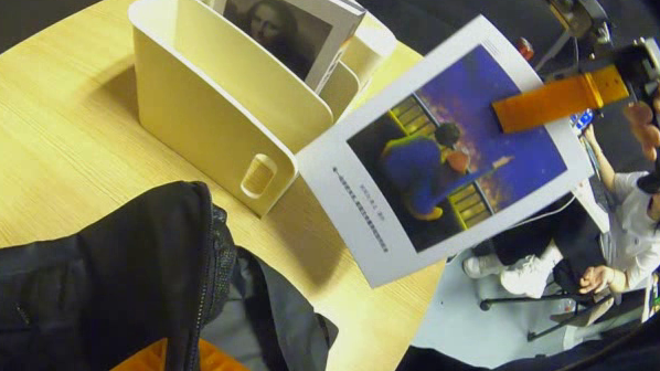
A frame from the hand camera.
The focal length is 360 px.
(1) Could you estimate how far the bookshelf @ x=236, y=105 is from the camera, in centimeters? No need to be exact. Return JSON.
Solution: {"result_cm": 32}
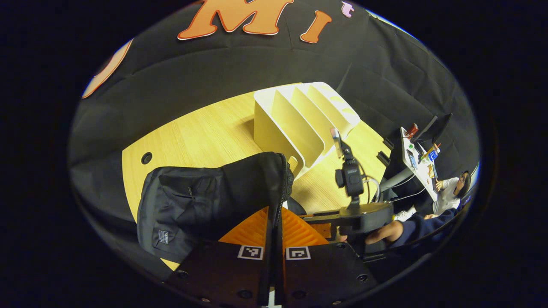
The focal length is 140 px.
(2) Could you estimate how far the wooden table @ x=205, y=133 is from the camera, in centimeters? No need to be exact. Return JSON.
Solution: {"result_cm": 47}
